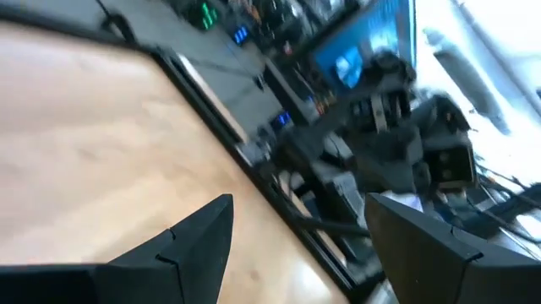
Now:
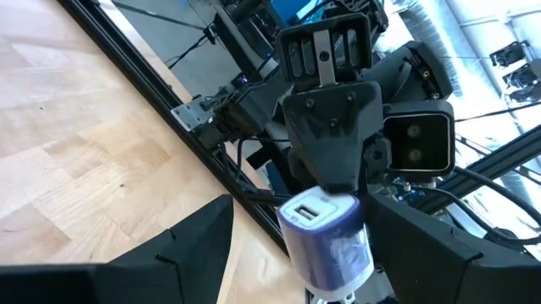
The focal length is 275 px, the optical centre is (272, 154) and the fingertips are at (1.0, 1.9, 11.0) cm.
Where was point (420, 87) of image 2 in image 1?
[445, 125]
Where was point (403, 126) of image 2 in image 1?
[436, 154]
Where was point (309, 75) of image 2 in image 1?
[368, 125]
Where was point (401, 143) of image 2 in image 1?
[436, 166]
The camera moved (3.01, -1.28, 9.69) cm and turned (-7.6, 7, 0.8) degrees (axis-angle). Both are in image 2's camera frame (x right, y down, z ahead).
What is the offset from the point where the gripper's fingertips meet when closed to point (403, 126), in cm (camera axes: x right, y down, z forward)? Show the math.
In image 1: (436, 154)
Lens distortion: small, but the parallax is too slight for a reliable depth
Depth ≈ 19.4 cm
Right of the camera = (x − centre x) × depth ÷ focal length = (403 − 272) × 19.4 ÷ 275 = 9.2 cm
Down from the camera = (y − centre y) × depth ÷ focal length = (126 − 154) × 19.4 ÷ 275 = -2.0 cm
Offset = (right, down, depth) − fingertips = (9.2, -2.0, 19.4) − (1.0, 1.9, 11.0) = (8.2, -3.9, 8.4) cm
If I closed now, would that point be between the fingertips? no
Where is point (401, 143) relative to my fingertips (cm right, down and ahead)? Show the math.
In image 1: (436, 166)
Lens distortion: small, but the parallax is too slight for a reliable depth
Depth ≈ 19.9 cm
Right of the camera = (x − centre x) × depth ÷ focal length = (401 − 272) × 19.9 ÷ 275 = 9.3 cm
Down from the camera = (y − centre y) × depth ÷ focal length = (143 − 154) × 19.9 ÷ 275 = -0.8 cm
Offset = (right, down, depth) − fingertips = (9.3, -0.8, 19.9) − (1.0, 1.9, 11.0) = (8.3, -2.7, 8.9) cm
If I closed now, would that point be between the fingertips? no
